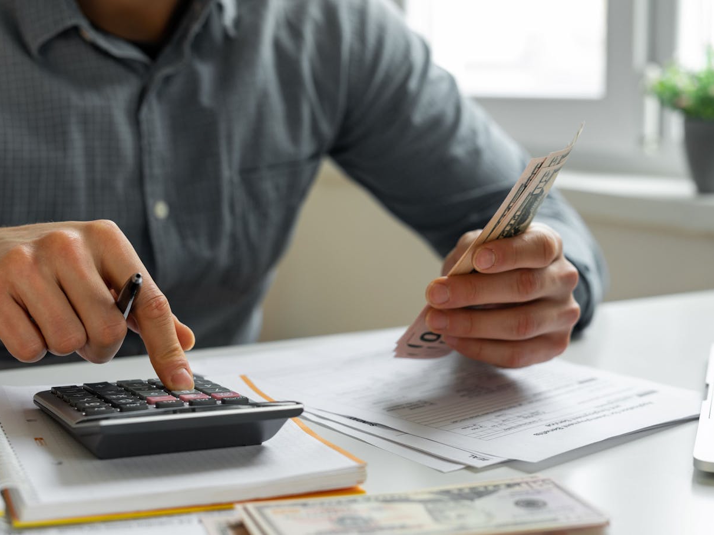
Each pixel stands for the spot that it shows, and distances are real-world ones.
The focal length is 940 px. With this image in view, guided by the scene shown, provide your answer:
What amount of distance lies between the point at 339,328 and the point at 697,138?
1.19m

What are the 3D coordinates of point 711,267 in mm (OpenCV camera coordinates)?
(581, 0, 1524)

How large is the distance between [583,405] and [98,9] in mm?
783

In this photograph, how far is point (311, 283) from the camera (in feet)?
8.43

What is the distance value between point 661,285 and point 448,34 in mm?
992

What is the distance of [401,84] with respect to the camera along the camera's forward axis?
52.6 inches

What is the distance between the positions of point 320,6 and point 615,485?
932 mm

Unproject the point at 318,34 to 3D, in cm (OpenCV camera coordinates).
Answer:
(-5, -32, 131)

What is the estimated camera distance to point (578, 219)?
1180 mm

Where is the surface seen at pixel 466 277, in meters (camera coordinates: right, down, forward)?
(0.09, 0.01, 0.78)

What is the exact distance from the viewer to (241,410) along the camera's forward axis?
0.55 m

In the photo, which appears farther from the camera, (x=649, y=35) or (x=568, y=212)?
(x=649, y=35)

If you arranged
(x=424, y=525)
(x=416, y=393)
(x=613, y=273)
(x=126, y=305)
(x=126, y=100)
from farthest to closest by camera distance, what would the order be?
(x=613, y=273) → (x=126, y=100) → (x=416, y=393) → (x=126, y=305) → (x=424, y=525)

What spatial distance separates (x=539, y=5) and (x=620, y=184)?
527 millimetres

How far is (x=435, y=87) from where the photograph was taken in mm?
1341

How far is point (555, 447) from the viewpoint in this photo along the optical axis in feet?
2.05

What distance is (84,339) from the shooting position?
604 millimetres

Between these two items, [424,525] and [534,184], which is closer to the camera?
[424,525]

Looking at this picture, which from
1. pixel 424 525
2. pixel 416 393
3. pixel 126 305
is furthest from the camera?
pixel 416 393

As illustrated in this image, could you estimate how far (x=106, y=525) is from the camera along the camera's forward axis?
0.48 meters

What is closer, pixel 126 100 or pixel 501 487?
pixel 501 487

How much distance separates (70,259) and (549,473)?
1.09ft

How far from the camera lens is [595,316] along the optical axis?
110cm
